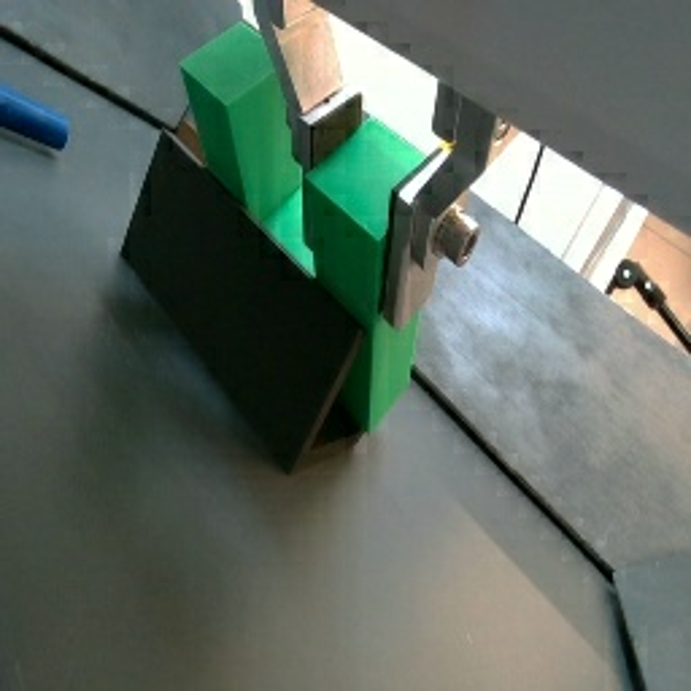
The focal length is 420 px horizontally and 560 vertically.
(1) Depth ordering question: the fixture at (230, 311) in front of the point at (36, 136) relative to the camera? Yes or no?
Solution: Yes
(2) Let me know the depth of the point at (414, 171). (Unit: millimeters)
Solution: The camera is 111 millimeters from the point at (414, 171).
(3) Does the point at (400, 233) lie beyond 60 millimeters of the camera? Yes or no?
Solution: Yes
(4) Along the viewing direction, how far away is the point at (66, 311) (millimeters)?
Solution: About 142 millimeters from the camera.
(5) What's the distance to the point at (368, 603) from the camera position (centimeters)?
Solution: I'd estimate 13.1 centimeters.
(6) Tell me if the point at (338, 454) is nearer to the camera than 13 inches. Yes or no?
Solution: Yes
